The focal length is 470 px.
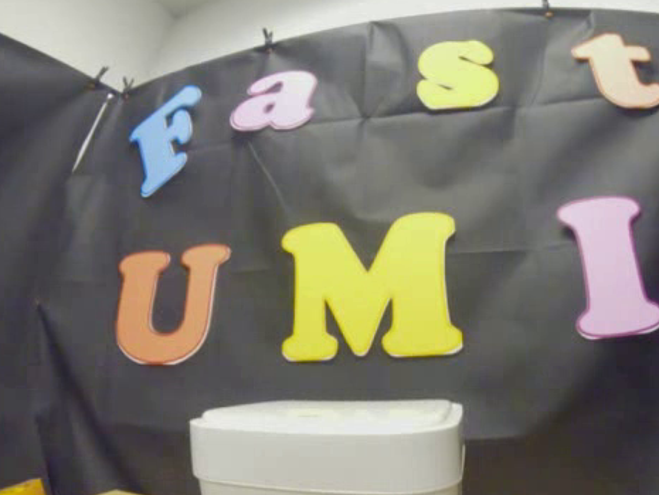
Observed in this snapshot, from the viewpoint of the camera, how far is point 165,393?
0.932m

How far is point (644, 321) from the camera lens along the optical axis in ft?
2.082

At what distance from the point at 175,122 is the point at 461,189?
0.863m

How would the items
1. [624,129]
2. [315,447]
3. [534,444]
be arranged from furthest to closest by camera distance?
[624,129] > [534,444] > [315,447]

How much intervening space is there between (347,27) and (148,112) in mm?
662

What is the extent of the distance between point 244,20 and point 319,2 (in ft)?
1.278

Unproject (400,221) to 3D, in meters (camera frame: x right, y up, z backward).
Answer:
(0.137, 0.058, -0.886)

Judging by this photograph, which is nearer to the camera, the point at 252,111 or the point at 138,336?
the point at 138,336

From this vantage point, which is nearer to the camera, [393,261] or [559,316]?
[559,316]

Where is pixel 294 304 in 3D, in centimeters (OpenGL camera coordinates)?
(-7.3, -12.6, -90.6)

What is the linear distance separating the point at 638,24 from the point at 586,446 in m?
1.174

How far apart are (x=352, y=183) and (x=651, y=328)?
0.676 meters

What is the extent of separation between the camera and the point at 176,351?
960 millimetres

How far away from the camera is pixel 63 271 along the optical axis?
3.730 ft

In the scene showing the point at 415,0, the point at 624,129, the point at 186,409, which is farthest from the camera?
the point at 415,0

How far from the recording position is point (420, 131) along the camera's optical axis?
37.95 inches

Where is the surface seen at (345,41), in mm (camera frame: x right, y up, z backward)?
(5, 671, -1180)

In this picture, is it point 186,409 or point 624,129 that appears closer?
point 624,129

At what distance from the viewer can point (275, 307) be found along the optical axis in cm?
92.0

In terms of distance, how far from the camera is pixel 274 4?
1.803m

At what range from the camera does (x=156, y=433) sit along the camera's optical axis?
2.973ft

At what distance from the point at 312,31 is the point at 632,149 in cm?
106.2

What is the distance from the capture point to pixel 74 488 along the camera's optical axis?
0.928 metres
